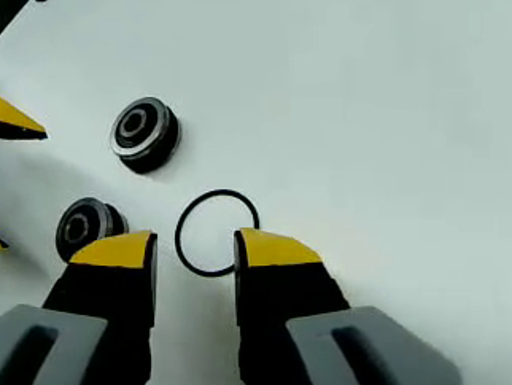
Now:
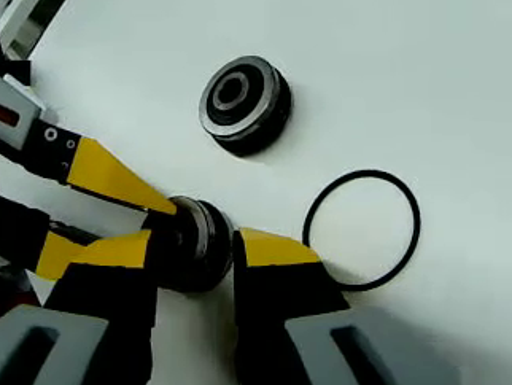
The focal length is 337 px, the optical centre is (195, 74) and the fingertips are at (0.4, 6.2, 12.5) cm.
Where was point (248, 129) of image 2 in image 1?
[142, 152]
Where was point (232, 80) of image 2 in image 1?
[135, 114]
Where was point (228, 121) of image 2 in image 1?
[129, 145]
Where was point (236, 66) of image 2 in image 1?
[139, 104]
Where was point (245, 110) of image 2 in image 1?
[141, 138]
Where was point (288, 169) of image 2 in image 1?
[171, 185]
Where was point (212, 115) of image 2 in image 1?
[118, 139]
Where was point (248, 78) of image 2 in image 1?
[147, 114]
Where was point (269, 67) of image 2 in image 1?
[163, 107]
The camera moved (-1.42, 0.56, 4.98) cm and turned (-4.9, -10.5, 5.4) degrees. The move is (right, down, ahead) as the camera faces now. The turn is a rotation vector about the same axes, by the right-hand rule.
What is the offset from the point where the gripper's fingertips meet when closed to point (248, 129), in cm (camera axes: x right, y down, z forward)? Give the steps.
Same point in image 1: (142, 152)
Lens distortion: too large to triangulate
Estimated depth ≈ 13.6 cm
Right of the camera = (x − centre x) × depth / focal length = (248 − 195) × 13.6 / 337 = 2.1 cm
Down from the camera = (y − centre y) × depth / focal length = (129 − 74) × 13.6 / 337 = 2.2 cm
From the fingertips = (right, down, depth) − fingertips = (2.1, 2.2, 13.6) − (0.4, 6.2, 12.5) = (1.7, -4.0, 1.1) cm
Between the fingers? no
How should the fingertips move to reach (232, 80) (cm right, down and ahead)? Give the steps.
Same point in image 1: (135, 114)
Lens distortion: small
Corrected for the turn = (135, 114) rotated by (4.9, 10.5, -5.4) degrees = (200, 87)
Disparity in x = 200 − 232 = -32 px
Pixels from centre = 200 − 195 = 5 px
Depth = (focal length × move right − pixels from centre × move ahead) / disparity = (337 × (-1.42) − 5 × 4.98) / (-32) = (-478.54 − 24.9) / (-32) = -503.44 / (-32) = 15.7 cm
Right of the camera = (x − centre x) × depth / focal length = (232 − 195) × 15.7 / 337 = 1.7 cm
Down from the camera = (y − centre y) × depth / focal length = (80 − 74) × 15.7 / 337 = 0.3 cm
From the fingertips = (right, down, depth) − fingertips = (1.7, 0.3, 15.7) − (0.4, 6.2, 12.5) = (1.3, -5.9, 3.2) cm
Between the fingers? no
